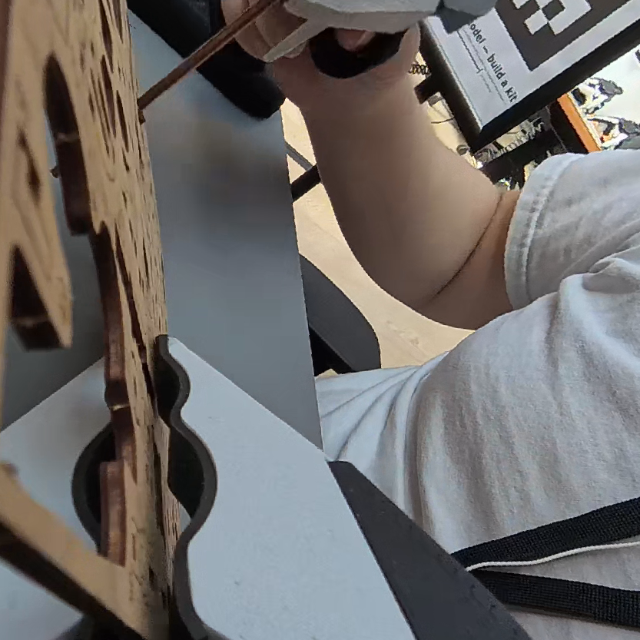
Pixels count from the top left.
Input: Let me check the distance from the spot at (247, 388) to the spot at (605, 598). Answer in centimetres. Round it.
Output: Best guess: 16 centimetres.
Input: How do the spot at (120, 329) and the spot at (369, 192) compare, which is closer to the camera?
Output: The spot at (120, 329), it seems.
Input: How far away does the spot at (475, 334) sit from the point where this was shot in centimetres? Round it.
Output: Around 38 centimetres.
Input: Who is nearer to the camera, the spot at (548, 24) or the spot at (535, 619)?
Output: The spot at (535, 619), I think.
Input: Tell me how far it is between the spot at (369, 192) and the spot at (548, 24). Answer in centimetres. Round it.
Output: Roughly 60 centimetres.
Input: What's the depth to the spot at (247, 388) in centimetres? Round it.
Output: Somewhere near 27 centimetres.
